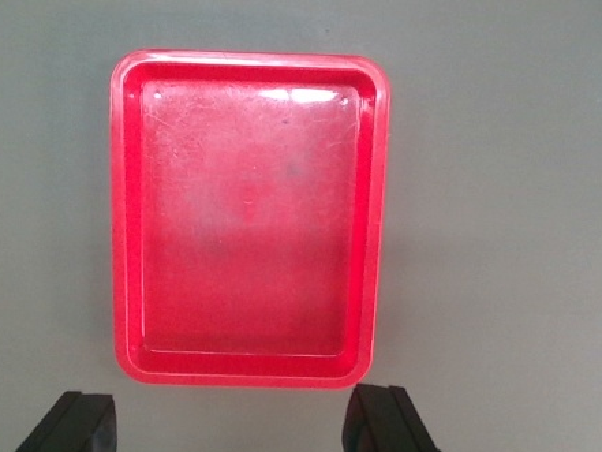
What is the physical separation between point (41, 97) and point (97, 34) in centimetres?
8.4

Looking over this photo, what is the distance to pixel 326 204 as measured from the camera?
1.788 ft

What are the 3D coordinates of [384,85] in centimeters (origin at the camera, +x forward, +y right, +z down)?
(50.5, 7.8, -13.3)

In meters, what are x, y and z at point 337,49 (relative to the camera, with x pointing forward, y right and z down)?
(0.523, 0.035, -0.173)

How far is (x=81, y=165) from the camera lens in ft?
1.723

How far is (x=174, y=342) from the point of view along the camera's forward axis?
1.829ft

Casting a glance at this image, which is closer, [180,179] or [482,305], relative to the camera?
[180,179]

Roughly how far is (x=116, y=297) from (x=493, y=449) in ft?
1.473

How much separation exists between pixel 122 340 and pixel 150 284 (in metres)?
0.064

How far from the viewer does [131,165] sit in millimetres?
510

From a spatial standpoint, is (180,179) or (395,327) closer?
(180,179)

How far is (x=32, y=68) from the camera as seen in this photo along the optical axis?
1.664 ft

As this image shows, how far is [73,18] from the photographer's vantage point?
0.502 metres

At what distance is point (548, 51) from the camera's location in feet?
1.756

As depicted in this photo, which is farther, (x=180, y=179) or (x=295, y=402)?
(x=295, y=402)

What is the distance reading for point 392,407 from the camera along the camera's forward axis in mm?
185

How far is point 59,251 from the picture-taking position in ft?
1.765

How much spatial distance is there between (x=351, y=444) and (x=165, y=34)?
17.37 inches

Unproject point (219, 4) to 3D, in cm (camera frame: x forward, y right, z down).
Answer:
(50.9, -8.0, -21.4)

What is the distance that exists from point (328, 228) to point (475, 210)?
15.4 cm

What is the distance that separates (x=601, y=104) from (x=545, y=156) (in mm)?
74
